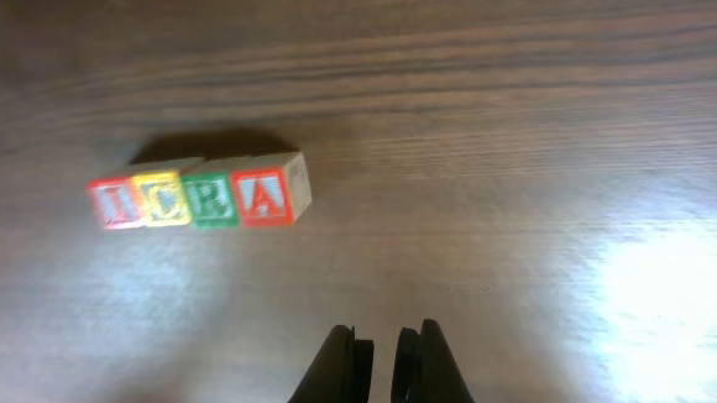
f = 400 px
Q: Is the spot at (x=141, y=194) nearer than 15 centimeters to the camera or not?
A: no
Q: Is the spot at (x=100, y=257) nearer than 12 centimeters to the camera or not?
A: no
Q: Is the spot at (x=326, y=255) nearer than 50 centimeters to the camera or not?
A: yes
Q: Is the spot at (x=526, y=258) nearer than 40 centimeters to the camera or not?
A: yes
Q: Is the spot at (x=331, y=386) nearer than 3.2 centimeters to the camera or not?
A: no
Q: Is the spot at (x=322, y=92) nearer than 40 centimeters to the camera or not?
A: yes
